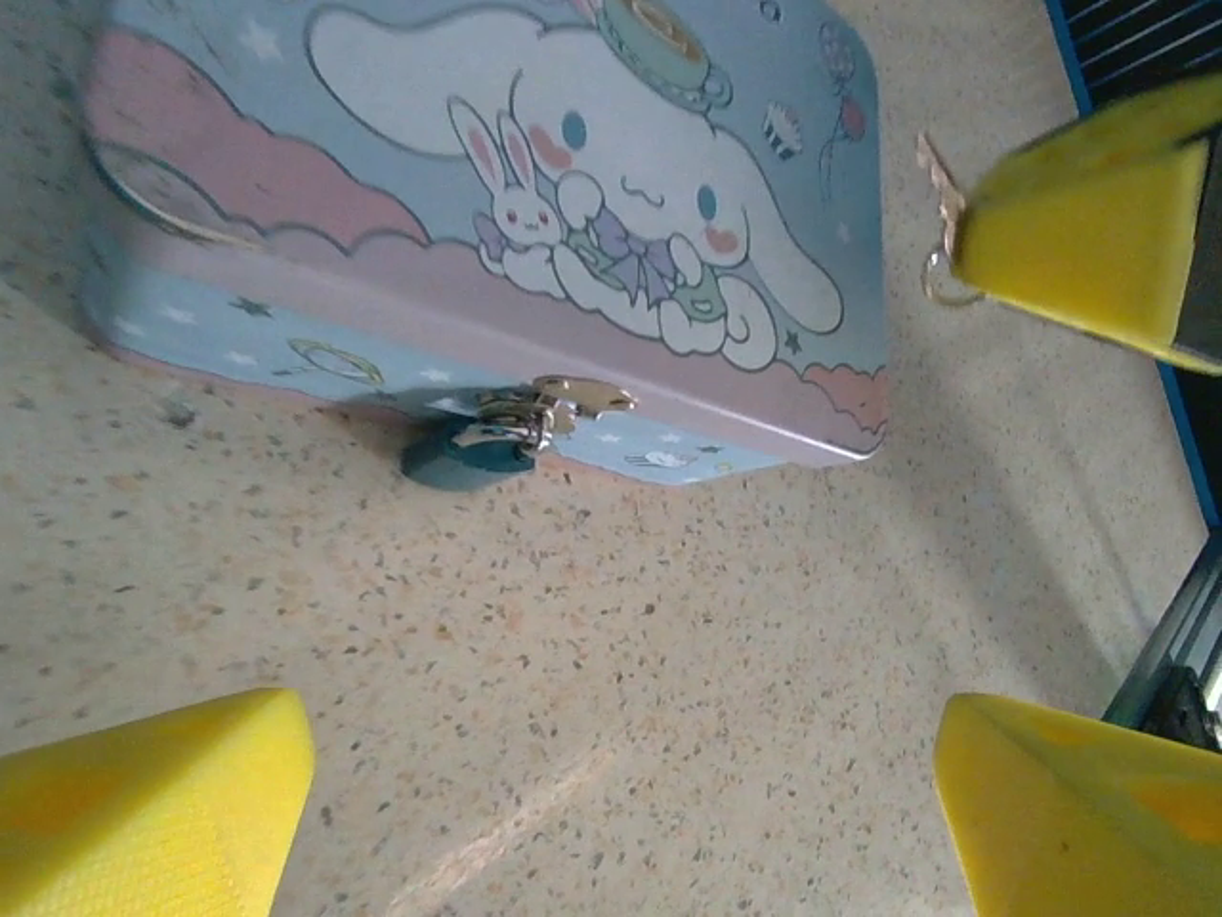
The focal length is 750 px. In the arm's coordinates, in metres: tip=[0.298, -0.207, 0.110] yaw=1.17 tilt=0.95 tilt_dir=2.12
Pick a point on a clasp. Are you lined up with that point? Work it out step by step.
Clasp: at (573, 400)
Going straight down, the gripper lands at: (349, 691)
Error right in the image ≈ 0.019 m
Error up in the image ≈ 0.058 m
Image right, in the arm's axes = (cos(yaw), sin(yaw)) = (cos(1.17), sin(1.17)) = (0.390, 0.921)
Image up, in the arm's axes = (-sin(yaw), cos(yaw)) = (-0.921, 0.390)
Move = error right · image right + error up · image up = 0.019 · (0.390, 0.921) + 0.058 · (-0.921, 0.390) = (-0.046, 0.040) m
Target = tip + move = (0.298, -0.207) + (-0.046, 0.040) = (0.252, -0.167) m
Length of the move = √((-0.046)² + 0.040²) = 0.061 m
Lined up (within 0.02 m)? 0.061 ≥ 0.02, so no
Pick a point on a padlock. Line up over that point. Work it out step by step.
Padlock: at (463, 455)
Going straight down, the gripper lands at: (349, 691)
Error right in the image ≈ 0.012 m
Error up in the image ≈ 0.053 m
Image right, in the arm's axes = (cos(yaw), sin(yaw)) = (cos(1.17), sin(1.17)) = (0.390, 0.921)
Image up, in the arm's axes = (-sin(yaw), cos(yaw)) = (-0.921, 0.390)
Move = error right · image right + error up · image up = 0.012 · (0.390, 0.921) + 0.053 · (-0.921, 0.390) = (-0.044, 0.032) m
Target = tip + move = (0.298, -0.207) + (-0.044, 0.032) = (0.254, -0.175) m
Length of the move = √((-0.044)² + 0.032²) = 0.054 m
Lined up before the move (within 0.02 m)? 0.054 ≥ 0.02, so no
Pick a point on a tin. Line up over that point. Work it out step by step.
Tin: at (382, 172)
Going straight down, the gripper lands at: (349, 691)
Error right in the image ≈ -0.028 m, after correcting for the viewing angle (in raw pixels, the point is right of the landing spot)
Error up in the image ≈ 0.082 m
Image right, in the arm's axes = (cos(yaw), sin(yaw)) = (cos(1.17), sin(1.17)) = (0.390, 0.921)
Image up, in the arm's axes = (-sin(yaw), cos(yaw)) = (-0.921, 0.390)
Move = error right · image right + error up · image up = -0.028 · (0.390, 0.921) + 0.082 · (-0.921, 0.390) = (-0.086, 0.006) m
Target = tip + move = (0.298, -0.207) + (-0.086, 0.006) = (0.212, -0.201) m
Length of the move = √((-0.086)² + 0.006²) = 0.086 m
Lined up before the move (within 0.02 m)? 0.086 ≥ 0.02, so no
